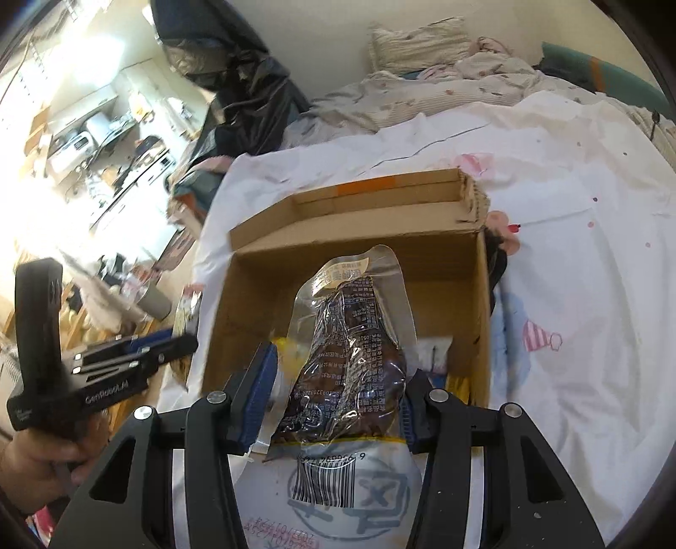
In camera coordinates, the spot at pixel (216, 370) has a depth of 272 millimeters.
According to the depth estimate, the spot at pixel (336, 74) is 1139 millimeters from the camera.
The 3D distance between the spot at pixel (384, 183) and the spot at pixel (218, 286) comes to 363 millimeters.
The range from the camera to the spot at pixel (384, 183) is 373 millimeters.
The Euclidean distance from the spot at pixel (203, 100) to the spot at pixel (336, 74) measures 2621 millimeters.
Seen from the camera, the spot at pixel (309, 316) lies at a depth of 152 millimeters.
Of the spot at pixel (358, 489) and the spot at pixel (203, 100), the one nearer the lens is the spot at pixel (358, 489).
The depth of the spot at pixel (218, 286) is 489 millimeters.
